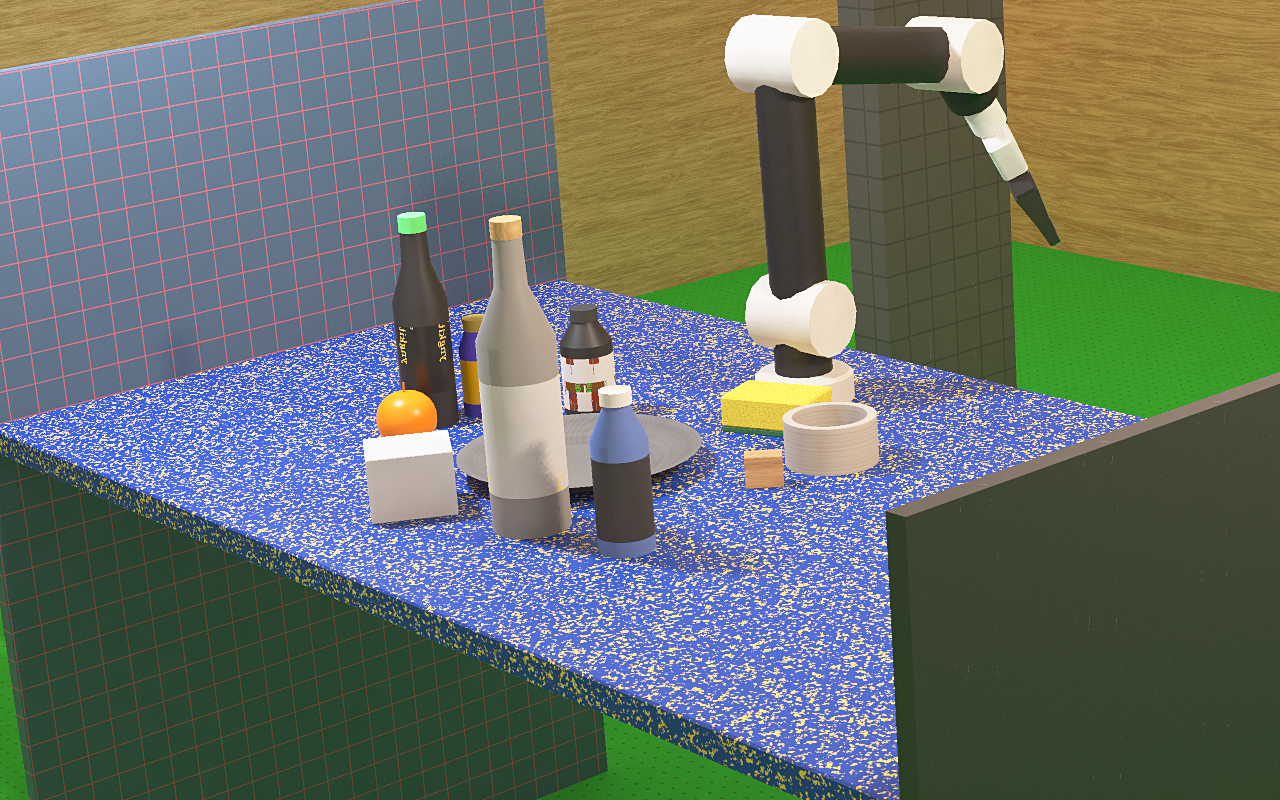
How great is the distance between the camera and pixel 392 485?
2625mm

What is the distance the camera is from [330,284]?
3.32 metres

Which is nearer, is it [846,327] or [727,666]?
[727,666]

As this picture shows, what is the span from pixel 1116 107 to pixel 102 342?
11.572ft

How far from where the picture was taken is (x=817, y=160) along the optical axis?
283.8cm

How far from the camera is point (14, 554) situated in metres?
3.11

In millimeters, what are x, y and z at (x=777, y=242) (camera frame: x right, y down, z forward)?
(145, -166, 2850)

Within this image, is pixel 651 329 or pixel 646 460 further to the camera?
pixel 651 329

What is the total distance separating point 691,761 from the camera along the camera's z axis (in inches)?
147.71

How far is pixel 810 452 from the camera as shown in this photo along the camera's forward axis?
2673mm

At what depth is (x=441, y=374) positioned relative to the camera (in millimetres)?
2915

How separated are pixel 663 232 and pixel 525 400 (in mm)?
3809

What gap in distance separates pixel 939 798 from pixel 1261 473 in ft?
1.27

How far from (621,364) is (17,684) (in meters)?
0.79

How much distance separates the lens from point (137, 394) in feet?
10.34

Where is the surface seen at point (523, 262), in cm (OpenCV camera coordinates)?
(-10.8, -12.8, 251.6)

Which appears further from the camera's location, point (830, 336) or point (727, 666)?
point (830, 336)

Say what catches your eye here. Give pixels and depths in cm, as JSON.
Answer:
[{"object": "block", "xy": [763, 469], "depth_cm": 264.7}]
